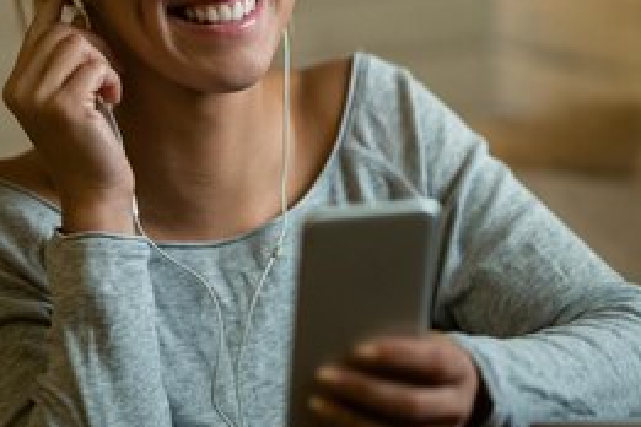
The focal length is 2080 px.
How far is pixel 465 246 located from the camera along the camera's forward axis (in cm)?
150

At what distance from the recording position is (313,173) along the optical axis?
1.57m

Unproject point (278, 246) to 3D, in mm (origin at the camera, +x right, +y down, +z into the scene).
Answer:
(-30, 24, 1505)

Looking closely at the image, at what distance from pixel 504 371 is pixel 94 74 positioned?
0.41 metres

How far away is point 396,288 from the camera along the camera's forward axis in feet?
3.43

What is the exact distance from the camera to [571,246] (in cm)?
146

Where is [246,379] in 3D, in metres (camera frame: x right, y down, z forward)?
(-0.05, 0.12, 1.46)

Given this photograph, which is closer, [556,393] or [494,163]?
[556,393]

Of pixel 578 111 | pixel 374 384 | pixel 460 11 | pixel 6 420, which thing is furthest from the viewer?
pixel 460 11

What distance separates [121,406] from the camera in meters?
1.33

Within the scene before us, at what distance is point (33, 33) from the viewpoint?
1475mm

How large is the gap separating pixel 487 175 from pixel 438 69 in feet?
5.75

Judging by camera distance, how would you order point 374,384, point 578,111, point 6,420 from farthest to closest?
1. point 578,111
2. point 6,420
3. point 374,384

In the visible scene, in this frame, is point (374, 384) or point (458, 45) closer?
point (374, 384)

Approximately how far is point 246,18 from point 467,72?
1780 mm

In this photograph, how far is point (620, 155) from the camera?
2.79 meters

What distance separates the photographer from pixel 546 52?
337 centimetres

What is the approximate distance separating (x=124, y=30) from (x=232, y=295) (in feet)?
0.71

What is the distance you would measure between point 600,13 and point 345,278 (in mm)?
2529

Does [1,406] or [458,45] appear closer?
[1,406]

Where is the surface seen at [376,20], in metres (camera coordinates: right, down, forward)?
(0.09, -0.31, 3.36)

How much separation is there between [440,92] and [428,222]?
228cm

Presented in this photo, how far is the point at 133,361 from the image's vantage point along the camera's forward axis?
1329 millimetres
